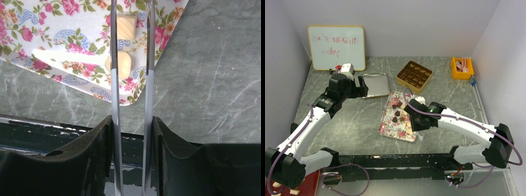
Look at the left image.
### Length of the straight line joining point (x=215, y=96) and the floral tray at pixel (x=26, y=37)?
258 millimetres

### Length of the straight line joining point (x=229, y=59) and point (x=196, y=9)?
75 millimetres

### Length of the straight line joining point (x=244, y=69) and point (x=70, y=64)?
225 millimetres

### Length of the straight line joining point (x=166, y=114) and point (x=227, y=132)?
104 millimetres

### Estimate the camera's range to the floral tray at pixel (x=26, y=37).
221 millimetres

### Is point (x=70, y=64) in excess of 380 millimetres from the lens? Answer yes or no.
No

